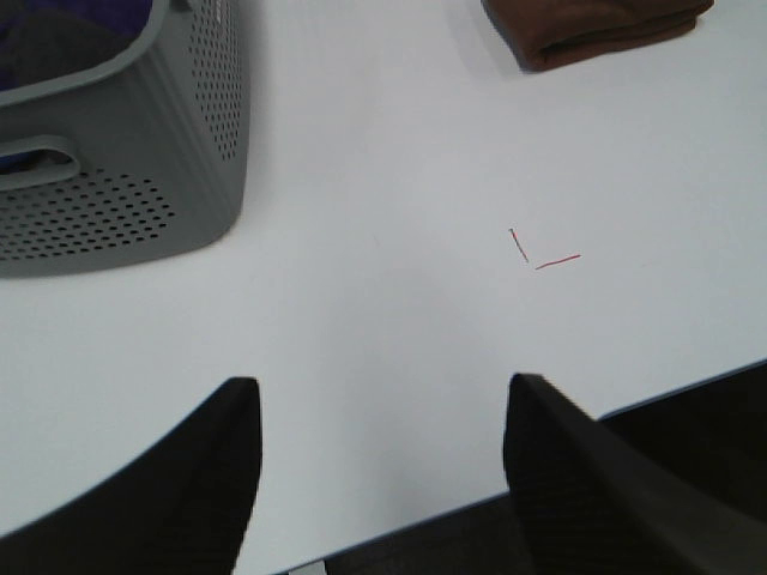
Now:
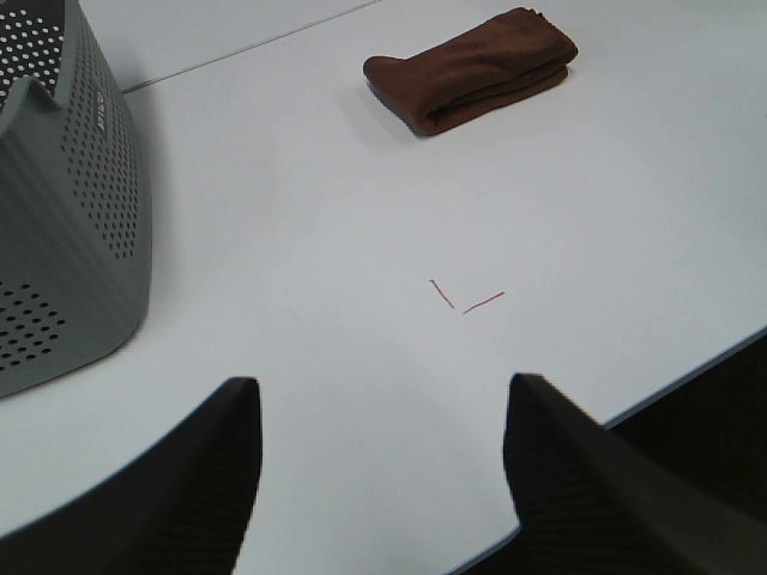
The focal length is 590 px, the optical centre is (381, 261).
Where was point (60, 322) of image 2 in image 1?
[170, 214]
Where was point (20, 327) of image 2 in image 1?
[136, 214]
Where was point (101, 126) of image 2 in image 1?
[218, 18]
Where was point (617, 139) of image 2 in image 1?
[732, 111]
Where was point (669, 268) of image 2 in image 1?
[750, 261]
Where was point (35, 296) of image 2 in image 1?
[153, 190]
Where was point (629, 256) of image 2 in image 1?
[714, 241]
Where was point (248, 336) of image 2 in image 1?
[331, 251]
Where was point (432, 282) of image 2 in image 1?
[510, 231]
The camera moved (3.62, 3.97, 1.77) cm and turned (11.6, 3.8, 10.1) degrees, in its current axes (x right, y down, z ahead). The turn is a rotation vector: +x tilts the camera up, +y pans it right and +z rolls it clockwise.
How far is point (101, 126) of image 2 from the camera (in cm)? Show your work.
In image 1: (218, 18)
Lens distortion: small
With the camera's turn undone = (218, 18) rotated by (-11.6, -3.8, -10.1) degrees = (157, 178)
Disparity in x = 157 - 101 = 56 px
Pixels from centre = 157 - 381 = -224 px
Depth = (focal length * move right - pixels from centre * move ahead) / disparity = (590 * 3.62 - (-224) * 1.77) / 56 = (2135.8 - (-396.48)) / 56 = 2532.28 / 56 = 45.2 cm
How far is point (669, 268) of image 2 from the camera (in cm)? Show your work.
In image 1: (750, 261)
Lens distortion: small
With the camera's turn undone = (750, 261) rotated by (-11.6, -3.8, -10.1) degrees = (706, 319)
Disparity in y = 319 - 268 = 51 px
Pixels from centre = 319 - 261 = 58 px
Depth = (focal length * move down - pixels from centre * move ahead) / disparity = (590 * 3.97 - 58 * 1.77) / 51 = (2342.3 - 102.66) / 51 = 2239.64 / 51 = 43.9 cm
